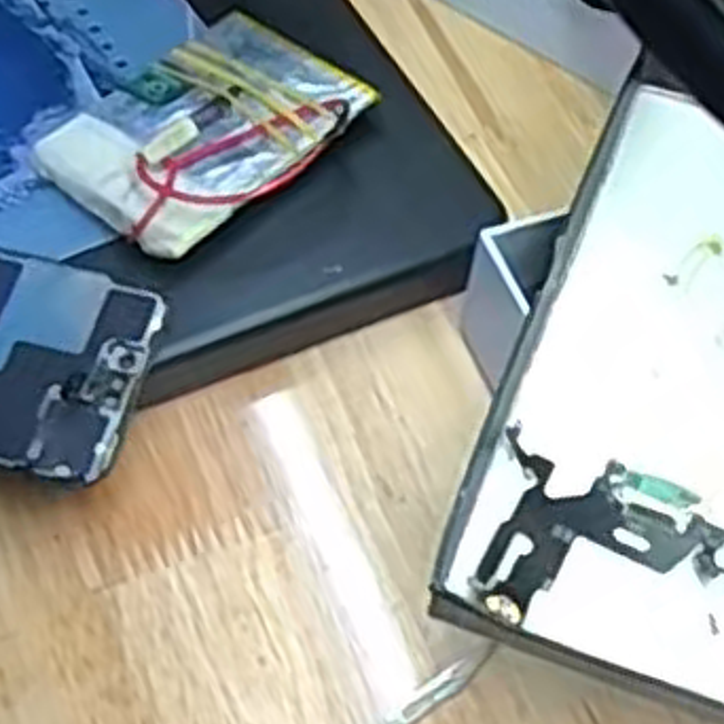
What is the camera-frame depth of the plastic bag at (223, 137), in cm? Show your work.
Edge pixels: (27, 148), (377, 93)
Real size parallel to the image plane ≈ 11.1 cm
Apparent size = √((377 - 27)² + (148 - 93)²) = 354 px
Focal length ≈ 1330 px
Depth = focal length × real size / apparent size = 1330 × 11.1 / 354 = 41.7 cm
